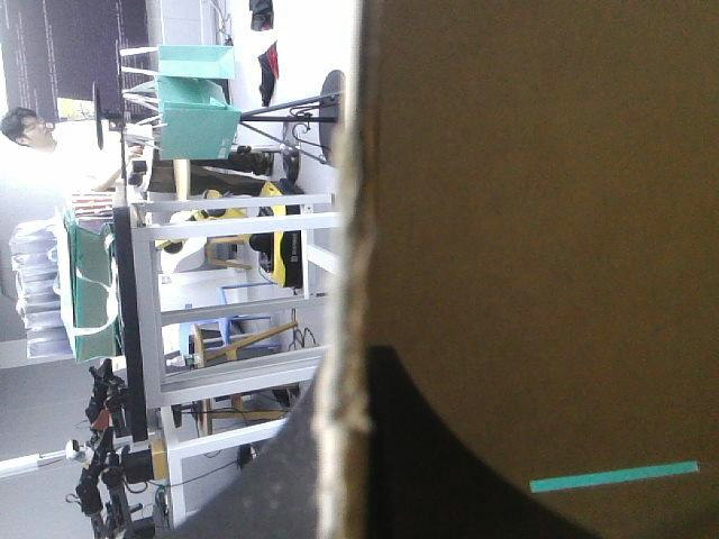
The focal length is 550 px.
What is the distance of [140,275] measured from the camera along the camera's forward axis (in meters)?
1.855

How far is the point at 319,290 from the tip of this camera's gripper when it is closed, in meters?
3.357

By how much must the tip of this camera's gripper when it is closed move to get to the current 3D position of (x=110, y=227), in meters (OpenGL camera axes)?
(-0.859, 0.083, -1.842)

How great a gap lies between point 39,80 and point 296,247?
8.641 ft

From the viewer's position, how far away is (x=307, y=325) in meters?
3.792

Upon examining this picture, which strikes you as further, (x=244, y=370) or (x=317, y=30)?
(x=317, y=30)

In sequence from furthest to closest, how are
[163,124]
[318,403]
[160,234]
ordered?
[163,124] → [160,234] → [318,403]

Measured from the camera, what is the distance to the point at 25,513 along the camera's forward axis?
289.8 centimetres

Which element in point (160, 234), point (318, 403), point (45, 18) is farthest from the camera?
point (45, 18)

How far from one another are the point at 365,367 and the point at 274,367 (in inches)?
87.04

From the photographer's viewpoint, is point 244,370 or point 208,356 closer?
point 244,370

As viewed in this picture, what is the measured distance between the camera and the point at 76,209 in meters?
2.180

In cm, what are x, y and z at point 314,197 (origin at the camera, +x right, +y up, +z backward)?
(-25.2, 27.6, -340.5)

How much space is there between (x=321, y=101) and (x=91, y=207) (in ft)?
4.868

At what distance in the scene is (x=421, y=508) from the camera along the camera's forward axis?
0.063 meters

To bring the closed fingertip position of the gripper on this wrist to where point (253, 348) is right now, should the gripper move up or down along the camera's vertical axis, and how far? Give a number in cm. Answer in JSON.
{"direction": "down", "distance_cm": 72.0}

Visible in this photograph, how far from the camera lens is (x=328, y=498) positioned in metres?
0.066

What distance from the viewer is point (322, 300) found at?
11.336 ft

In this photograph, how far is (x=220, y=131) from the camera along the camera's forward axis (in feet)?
9.742

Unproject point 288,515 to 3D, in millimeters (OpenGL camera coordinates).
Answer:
(-7, -30, -62)

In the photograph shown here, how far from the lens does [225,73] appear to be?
3104 millimetres

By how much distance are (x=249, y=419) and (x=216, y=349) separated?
0.497 meters

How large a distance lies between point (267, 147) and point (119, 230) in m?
2.292

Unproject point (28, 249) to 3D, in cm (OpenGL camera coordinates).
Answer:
(-129.0, -3.1, -221.9)

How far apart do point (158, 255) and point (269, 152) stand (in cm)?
205.3

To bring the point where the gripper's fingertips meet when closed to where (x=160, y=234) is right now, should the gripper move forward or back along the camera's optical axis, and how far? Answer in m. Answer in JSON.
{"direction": "forward", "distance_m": 1.762}
